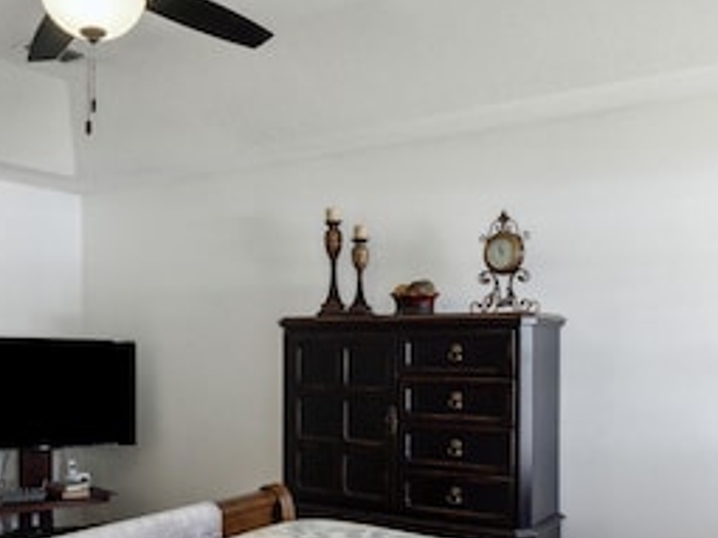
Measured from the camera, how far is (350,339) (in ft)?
12.3

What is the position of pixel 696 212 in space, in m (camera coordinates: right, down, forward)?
(1.38, -0.22, 3.74)

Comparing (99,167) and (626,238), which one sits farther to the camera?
(99,167)

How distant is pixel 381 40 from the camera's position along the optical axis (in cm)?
375

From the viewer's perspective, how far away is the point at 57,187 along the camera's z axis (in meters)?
5.18

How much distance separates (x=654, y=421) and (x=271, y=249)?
215 cm

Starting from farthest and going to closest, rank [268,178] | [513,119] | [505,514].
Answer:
[268,178] → [513,119] → [505,514]

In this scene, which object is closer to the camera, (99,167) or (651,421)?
(651,421)

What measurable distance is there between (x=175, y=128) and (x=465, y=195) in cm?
158

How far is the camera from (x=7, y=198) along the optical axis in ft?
16.1

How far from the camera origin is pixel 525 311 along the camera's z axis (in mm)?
3520

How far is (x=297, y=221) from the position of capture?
15.3 ft

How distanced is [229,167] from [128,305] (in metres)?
1.14

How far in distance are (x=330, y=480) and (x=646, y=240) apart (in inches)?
67.7

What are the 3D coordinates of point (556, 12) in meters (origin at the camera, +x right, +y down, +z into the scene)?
(0.73, -0.96, 3.42)

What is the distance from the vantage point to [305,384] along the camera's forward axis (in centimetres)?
384

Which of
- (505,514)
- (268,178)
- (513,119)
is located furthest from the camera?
(268,178)

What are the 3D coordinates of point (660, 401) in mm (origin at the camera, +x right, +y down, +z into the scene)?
(1265, 580, 3740)

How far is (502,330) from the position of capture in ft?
11.2

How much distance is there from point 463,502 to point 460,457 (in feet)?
0.60

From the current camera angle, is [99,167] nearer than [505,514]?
No

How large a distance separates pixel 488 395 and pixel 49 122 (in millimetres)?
2846

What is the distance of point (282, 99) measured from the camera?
165 inches
